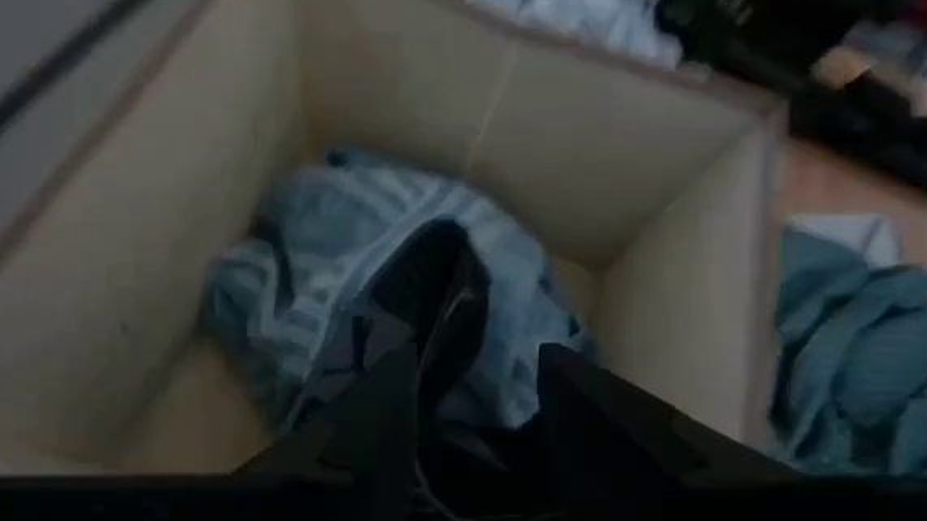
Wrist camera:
Someone wants to drag the box at (68, 382) to the cloth at (343, 213). Do they drag it right or left in the picture?
=> Right
Relative to the photo, should the box at (68, 382) be pushed down or up so it arrives at the cloth at (343, 213)?
=> Up
If the gripper travels 40 mm the way it's pointing, do its fingertips pass the point level with the box at (68, 382)? (yes/no)
=> No
